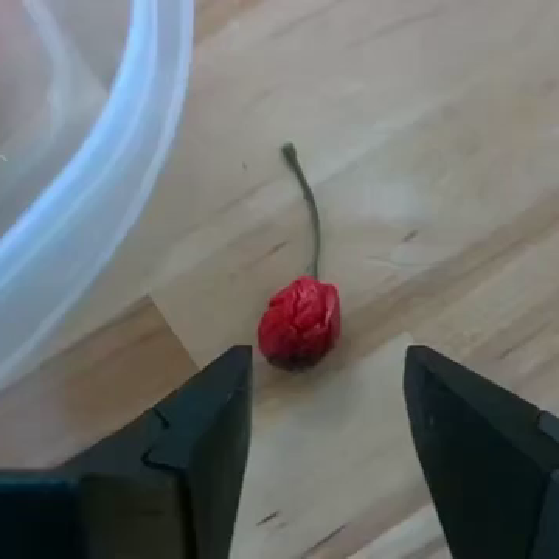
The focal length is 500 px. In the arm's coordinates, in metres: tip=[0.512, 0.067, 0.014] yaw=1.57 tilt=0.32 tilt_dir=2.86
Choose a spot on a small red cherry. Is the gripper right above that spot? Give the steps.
Small red cherry: at (300, 323)
Going straight down, the gripper lands at: (328, 359)
Gap right in the picture ~ -0.007 m
Gap up in the picture ~ 0.010 m
Picture right, in the arm's axes = (cos(yaw), sin(yaw)) = (cos(1.57), sin(1.57)) = (0.001, 1.000)
Picture up, in the arm's axes = (-sin(yaw), cos(yaw)) = (-1.000, 0.001)
Move = gap right * picture right + gap up * picture up = -0.007 * (0.001, 1.000) + 0.010 * (-1.000, 0.001) = (-0.010, -0.007) m
New position = tip + move = (0.512, 0.067) + (-0.010, -0.007) = (0.502, 0.060) m
Distance to move = sqrt((-0.010)**2 + (-0.007)**2) = 0.012 m
Lined up (within 0.02 m)? 0.012 < 0.02, so yes
